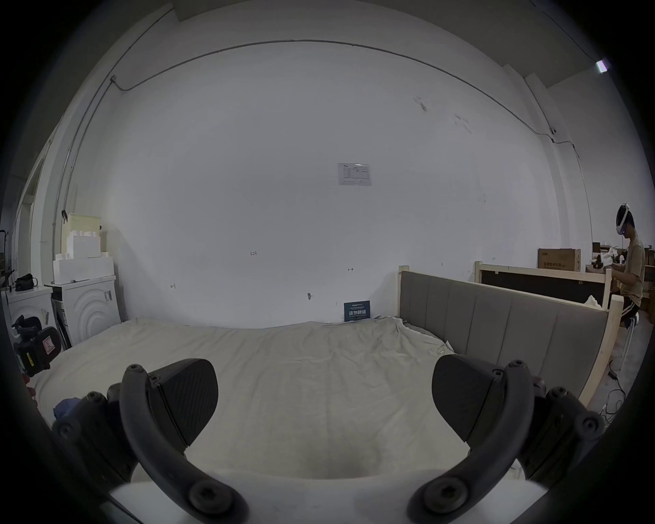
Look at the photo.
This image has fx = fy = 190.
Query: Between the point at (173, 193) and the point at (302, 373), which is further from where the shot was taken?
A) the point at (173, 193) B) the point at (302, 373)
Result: A
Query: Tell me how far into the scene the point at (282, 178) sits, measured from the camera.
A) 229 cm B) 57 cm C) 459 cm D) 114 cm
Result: D
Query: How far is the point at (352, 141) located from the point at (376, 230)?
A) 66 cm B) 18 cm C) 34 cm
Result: A
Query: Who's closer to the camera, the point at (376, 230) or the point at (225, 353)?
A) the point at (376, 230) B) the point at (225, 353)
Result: B
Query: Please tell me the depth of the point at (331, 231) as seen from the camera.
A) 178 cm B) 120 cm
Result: B
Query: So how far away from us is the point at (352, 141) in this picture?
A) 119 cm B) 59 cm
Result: A
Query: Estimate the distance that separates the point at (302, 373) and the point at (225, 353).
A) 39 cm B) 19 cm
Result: A
